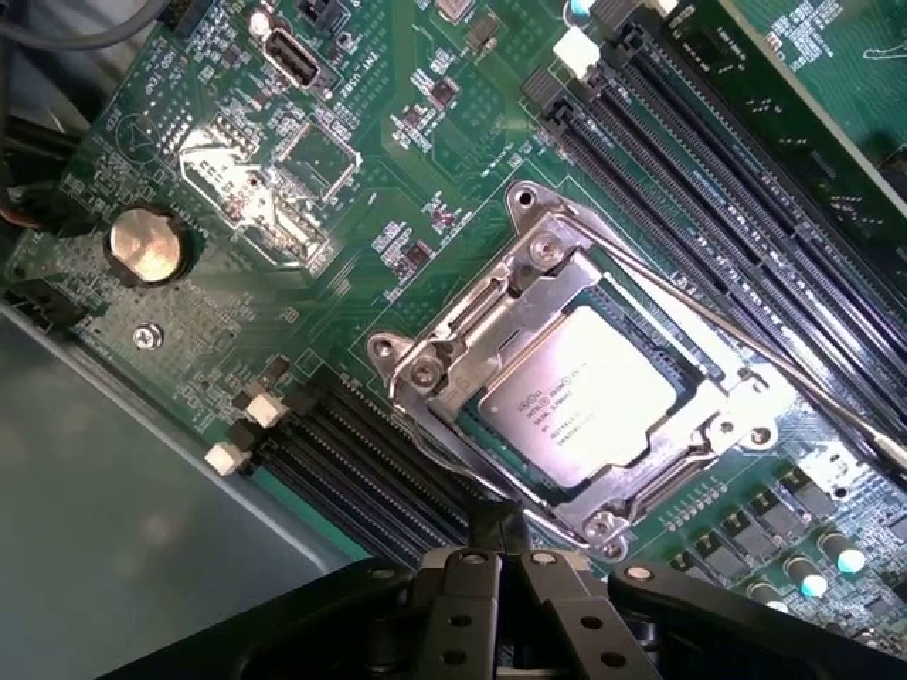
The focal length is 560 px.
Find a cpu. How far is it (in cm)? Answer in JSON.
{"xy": [595, 412], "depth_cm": 15.2}
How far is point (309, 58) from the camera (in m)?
0.125
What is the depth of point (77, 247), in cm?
15.8
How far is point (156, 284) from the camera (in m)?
0.153
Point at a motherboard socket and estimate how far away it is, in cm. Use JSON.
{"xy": [574, 376], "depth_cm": 15.0}
